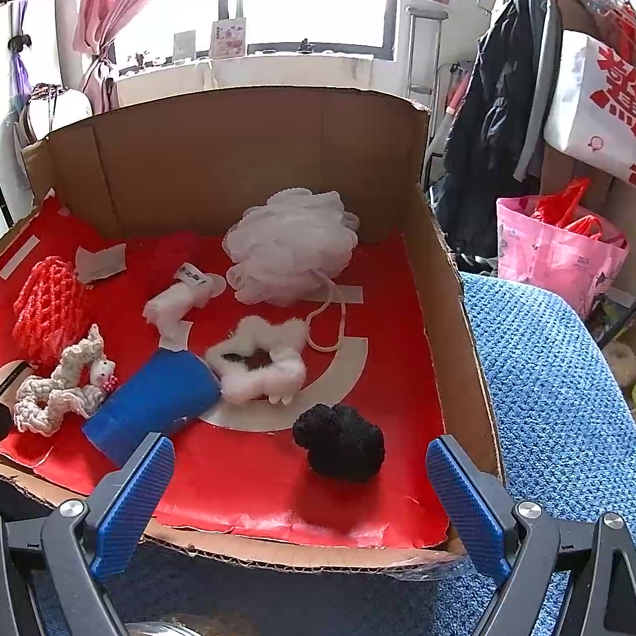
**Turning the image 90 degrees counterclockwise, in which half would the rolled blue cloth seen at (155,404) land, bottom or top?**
bottom

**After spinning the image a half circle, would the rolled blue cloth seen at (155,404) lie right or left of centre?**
right

